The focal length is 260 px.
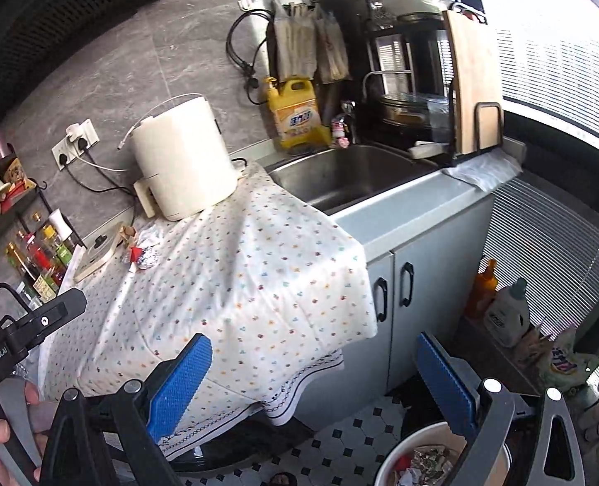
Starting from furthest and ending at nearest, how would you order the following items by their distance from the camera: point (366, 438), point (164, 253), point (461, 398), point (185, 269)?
1. point (366, 438)
2. point (164, 253)
3. point (185, 269)
4. point (461, 398)

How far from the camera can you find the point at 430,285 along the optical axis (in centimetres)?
50.7

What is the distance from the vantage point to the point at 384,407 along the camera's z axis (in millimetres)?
882

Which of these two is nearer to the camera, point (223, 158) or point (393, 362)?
point (223, 158)

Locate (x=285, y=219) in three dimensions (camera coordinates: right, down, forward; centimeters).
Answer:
(-2.3, -4.0, 42.4)

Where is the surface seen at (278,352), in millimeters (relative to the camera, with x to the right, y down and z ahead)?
(-32, 161, 351)

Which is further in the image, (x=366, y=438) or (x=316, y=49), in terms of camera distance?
(x=366, y=438)

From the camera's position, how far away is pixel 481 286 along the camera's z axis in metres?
0.650

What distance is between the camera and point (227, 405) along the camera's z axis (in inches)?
14.38

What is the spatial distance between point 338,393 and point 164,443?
0.494 metres

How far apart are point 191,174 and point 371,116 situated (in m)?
0.492

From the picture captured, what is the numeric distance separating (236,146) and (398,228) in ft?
1.991

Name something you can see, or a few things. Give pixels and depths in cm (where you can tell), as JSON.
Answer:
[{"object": "tiled floor", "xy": [332, 445], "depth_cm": 80.7}, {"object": "white bin", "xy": [428, 470]}, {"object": "rack", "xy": [38, 263]}]

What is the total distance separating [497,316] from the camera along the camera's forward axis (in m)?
0.599

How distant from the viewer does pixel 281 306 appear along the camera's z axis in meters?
0.324

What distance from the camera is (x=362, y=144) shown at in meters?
0.669

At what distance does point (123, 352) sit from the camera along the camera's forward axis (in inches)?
11.21

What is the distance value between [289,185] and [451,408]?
68.7cm
